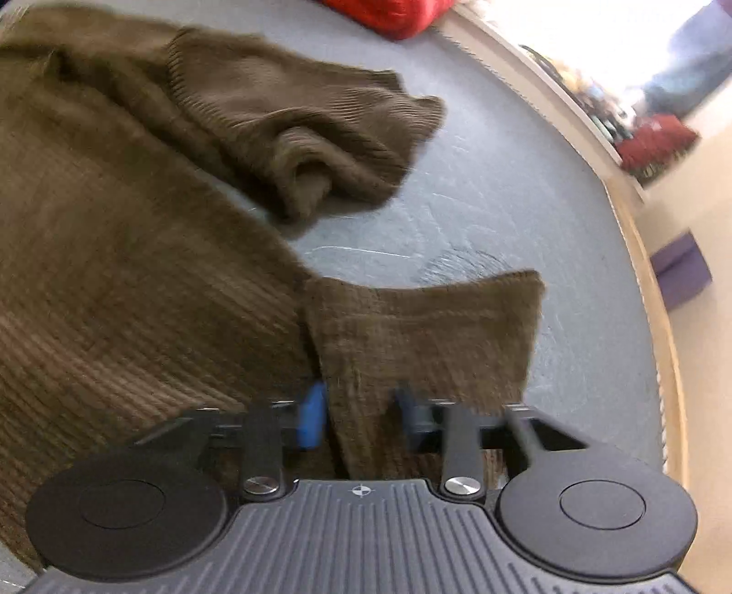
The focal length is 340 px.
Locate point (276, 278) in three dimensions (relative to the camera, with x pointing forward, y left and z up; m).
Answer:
(0.201, 0.054, 0.016)

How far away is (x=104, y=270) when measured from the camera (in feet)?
0.491

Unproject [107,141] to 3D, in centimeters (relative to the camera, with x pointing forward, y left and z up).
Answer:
(17.3, 18.7, 11.9)

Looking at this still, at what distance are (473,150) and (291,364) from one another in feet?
1.564

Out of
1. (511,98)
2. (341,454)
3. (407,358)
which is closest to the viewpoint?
(341,454)

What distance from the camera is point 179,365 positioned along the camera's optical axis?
0.516 feet

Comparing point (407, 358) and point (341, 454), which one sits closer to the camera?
point (341, 454)

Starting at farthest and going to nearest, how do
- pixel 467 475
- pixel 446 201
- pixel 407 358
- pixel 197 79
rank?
pixel 446 201
pixel 197 79
pixel 407 358
pixel 467 475

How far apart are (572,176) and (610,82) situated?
2.290 feet

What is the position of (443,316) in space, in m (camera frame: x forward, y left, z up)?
(0.204, -0.047, -0.007)

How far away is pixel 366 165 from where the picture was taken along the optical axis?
0.872 feet

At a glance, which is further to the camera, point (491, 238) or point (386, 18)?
point (386, 18)

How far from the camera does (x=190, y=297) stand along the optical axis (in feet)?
0.564

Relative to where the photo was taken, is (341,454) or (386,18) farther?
(386,18)

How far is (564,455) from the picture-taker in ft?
0.204

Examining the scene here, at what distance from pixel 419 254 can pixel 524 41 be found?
1.439 metres

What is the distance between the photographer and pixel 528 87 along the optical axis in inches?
38.66

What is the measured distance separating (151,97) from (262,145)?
4.44 inches

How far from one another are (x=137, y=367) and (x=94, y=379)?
0.025 meters

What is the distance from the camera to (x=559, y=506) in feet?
0.155

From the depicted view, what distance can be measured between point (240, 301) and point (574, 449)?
6.88 inches

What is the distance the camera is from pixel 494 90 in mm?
830

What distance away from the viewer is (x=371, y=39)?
1.838 feet
